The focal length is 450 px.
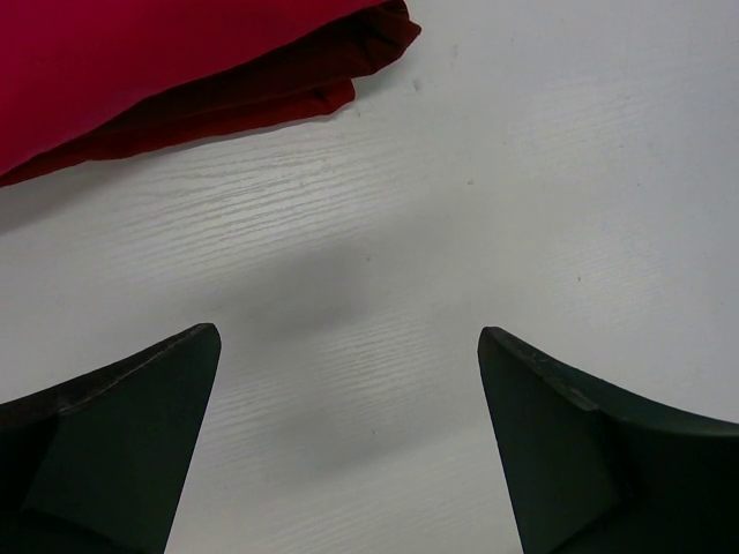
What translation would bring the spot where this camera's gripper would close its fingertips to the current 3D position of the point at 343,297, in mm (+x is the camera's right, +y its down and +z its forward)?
(-7, -10, 104)

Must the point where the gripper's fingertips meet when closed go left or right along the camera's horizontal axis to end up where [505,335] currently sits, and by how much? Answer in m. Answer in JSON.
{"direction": "right", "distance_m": 0.047}

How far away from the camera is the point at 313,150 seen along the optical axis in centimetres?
24.4

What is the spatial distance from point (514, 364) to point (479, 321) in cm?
15.6

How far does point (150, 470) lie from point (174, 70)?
0.446ft

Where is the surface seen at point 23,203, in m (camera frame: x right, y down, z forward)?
(-0.170, -0.040, 0.221)

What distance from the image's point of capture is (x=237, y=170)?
238mm

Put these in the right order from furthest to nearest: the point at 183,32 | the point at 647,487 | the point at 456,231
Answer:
the point at 456,231
the point at 183,32
the point at 647,487

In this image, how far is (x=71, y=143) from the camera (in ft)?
0.66

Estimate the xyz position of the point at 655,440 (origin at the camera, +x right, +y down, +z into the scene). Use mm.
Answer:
(40, 22, 62)

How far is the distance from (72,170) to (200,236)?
2.73 inches

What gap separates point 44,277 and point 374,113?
0.19m

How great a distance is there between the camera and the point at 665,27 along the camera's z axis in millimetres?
275

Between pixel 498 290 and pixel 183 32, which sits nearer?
pixel 183 32

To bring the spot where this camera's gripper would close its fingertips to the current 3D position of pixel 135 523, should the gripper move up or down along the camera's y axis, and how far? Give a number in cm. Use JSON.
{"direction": "down", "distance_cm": 3.5}

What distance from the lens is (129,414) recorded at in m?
0.09

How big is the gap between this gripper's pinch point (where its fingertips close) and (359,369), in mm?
114

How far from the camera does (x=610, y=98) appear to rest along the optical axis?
272 mm

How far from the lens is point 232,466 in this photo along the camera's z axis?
9.90 inches

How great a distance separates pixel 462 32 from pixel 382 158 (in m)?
0.09

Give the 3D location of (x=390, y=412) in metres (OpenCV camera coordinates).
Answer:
(0.015, 0.075, 0.265)

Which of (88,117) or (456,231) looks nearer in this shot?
(88,117)

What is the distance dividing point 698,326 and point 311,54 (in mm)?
295

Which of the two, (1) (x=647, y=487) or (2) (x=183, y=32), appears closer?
(1) (x=647, y=487)

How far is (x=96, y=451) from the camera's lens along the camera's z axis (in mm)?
83

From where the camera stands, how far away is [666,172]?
0.28 metres

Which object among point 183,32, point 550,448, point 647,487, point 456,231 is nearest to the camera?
point 647,487
